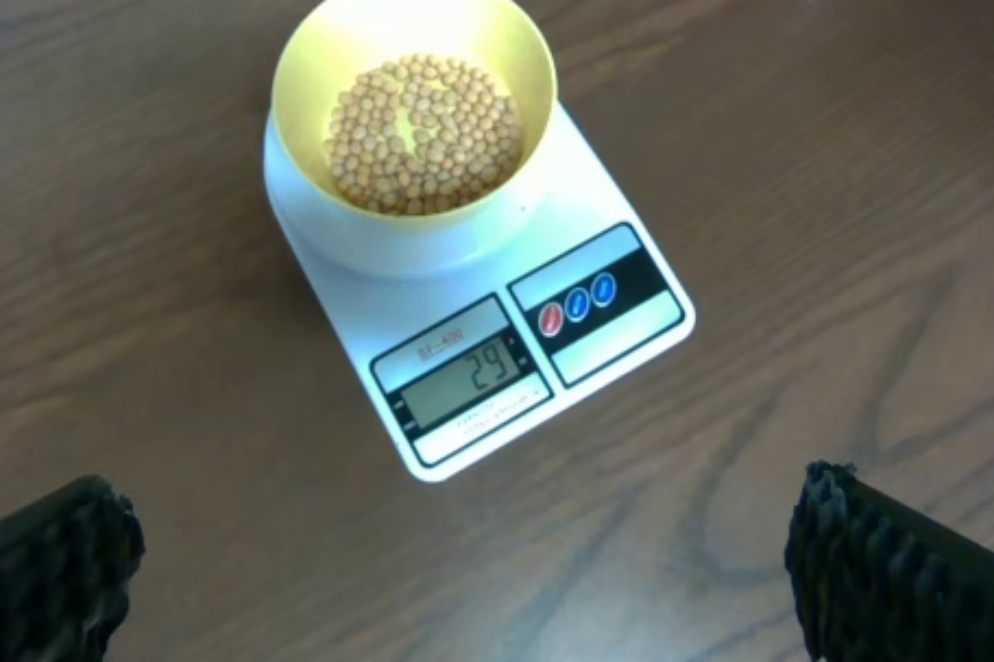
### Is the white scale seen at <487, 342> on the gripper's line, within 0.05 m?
Nope

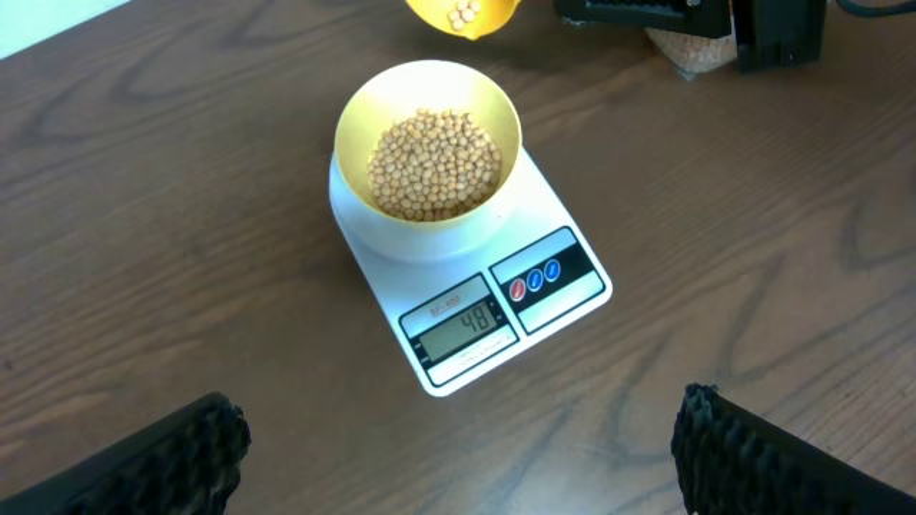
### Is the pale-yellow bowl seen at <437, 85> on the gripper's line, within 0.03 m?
Nope

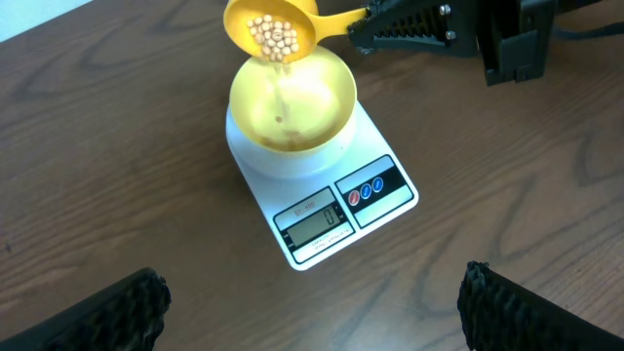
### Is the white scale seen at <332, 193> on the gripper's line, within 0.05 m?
Nope

